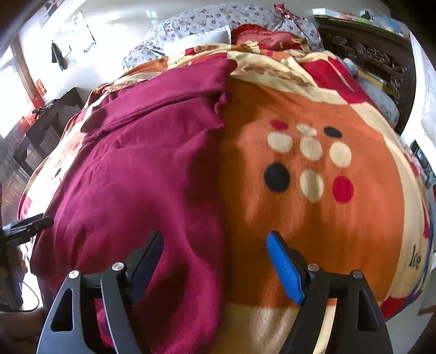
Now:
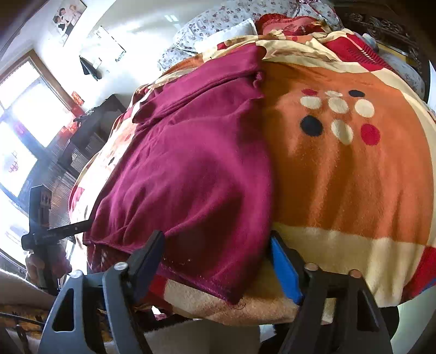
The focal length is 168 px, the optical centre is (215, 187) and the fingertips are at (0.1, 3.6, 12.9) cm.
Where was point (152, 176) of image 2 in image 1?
[91, 214]
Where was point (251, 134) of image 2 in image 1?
[203, 182]
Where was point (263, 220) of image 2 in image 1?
[214, 297]
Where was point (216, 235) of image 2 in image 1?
[161, 309]
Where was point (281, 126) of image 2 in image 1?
[241, 174]
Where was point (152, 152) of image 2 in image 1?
[94, 178]
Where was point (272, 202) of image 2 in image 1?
[223, 280]
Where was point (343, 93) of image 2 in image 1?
[318, 130]
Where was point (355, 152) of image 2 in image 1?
[323, 213]
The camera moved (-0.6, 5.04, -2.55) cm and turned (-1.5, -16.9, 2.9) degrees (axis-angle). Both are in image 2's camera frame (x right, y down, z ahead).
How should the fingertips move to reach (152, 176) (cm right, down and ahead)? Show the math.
Match in image 1: (91, 214)
Lens distortion: too large to triangulate
Estimated depth ≈ 22.3 cm
Right of the camera ≈ -8.8 cm
Down from the camera ≈ -1.6 cm
From the fingertips = (right, down, depth) - fingertips = (-8.8, -1.6, 22.3) - (0.1, 3.6, 12.9) = (-8.9, -5.2, 9.4) cm
Between the fingers? no
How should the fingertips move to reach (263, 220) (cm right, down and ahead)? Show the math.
Match in image 1: (214, 297)
Lens distortion: too large to triangulate
Estimated depth ≈ 11.3 cm
Right of the camera ≈ 3.4 cm
Down from the camera ≈ 2.3 cm
From the fingertips = (right, down, depth) - fingertips = (3.4, 2.3, 11.3) - (0.1, 3.6, 12.9) = (3.3, -1.3, -1.6) cm
Between the fingers? maybe
